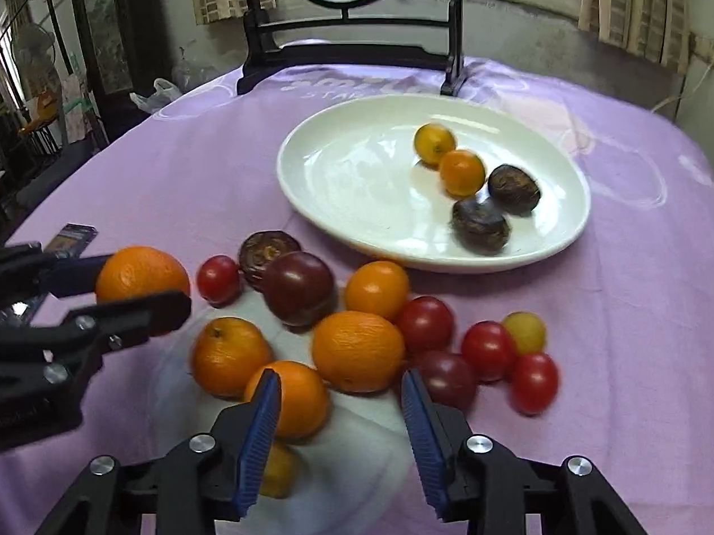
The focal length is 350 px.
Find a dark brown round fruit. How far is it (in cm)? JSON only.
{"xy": [298, 284], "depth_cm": 18.1}
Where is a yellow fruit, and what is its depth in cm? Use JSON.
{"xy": [432, 141], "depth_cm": 26.1}
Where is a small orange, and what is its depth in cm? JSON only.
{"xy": [228, 350], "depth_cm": 16.0}
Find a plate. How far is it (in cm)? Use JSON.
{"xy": [351, 171], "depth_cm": 28.8}
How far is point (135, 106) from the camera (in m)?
1.235
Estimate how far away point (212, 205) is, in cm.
28.9
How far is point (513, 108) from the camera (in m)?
0.360
